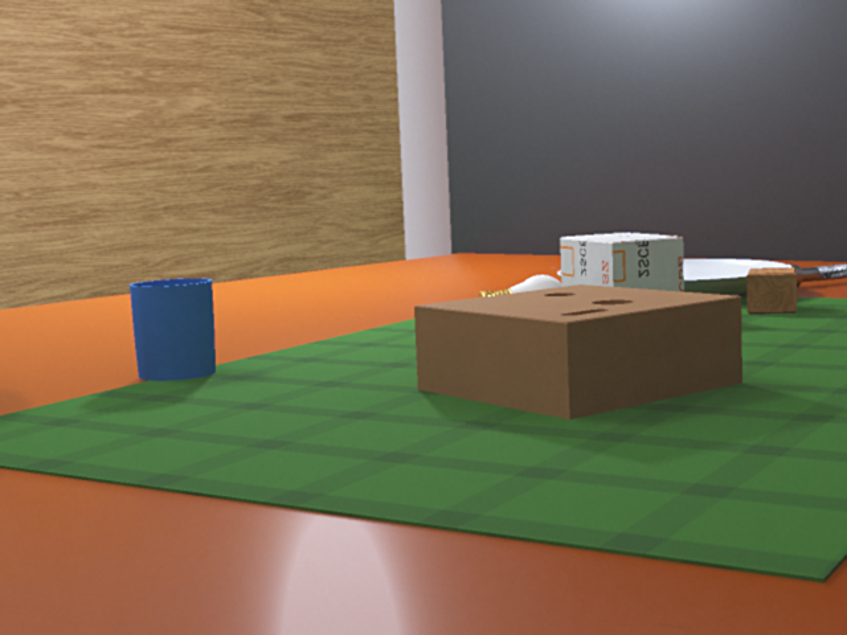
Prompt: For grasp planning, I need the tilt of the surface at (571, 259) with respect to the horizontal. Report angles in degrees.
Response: about 90°

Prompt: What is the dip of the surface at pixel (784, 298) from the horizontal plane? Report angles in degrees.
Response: about 90°

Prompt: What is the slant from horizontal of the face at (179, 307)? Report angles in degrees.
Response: about 89°

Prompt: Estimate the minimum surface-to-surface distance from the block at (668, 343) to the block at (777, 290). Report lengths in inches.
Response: about 6.9 in

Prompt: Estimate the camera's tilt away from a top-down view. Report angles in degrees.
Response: about 83°

